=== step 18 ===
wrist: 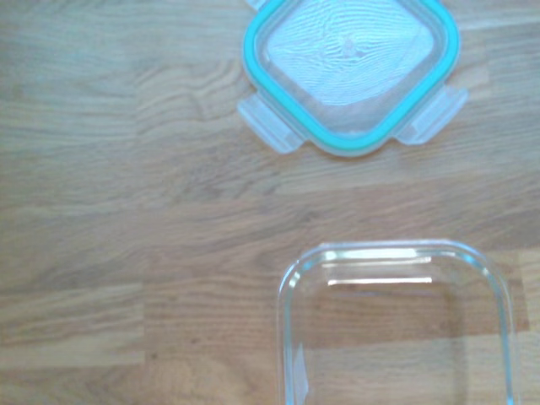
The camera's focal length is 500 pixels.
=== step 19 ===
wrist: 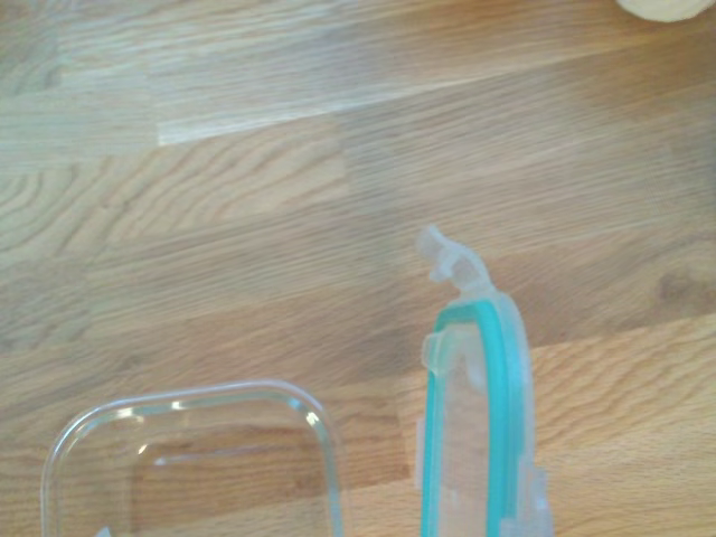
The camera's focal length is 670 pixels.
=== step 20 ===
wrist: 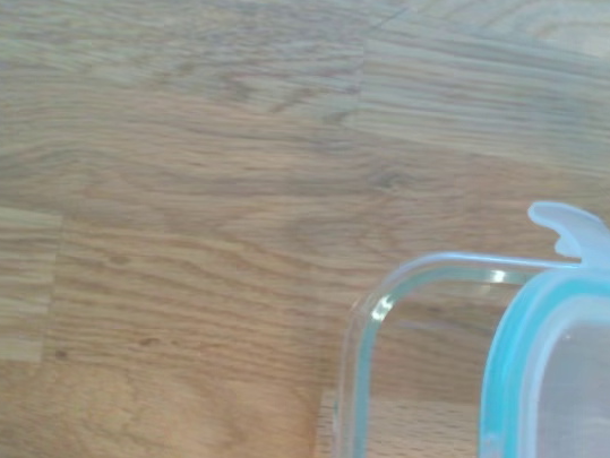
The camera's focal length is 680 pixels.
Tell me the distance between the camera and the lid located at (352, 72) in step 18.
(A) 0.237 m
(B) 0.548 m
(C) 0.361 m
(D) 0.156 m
C
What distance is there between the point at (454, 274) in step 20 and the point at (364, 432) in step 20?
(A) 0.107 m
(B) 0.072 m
B
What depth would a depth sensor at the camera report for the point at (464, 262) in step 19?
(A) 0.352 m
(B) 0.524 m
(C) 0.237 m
A
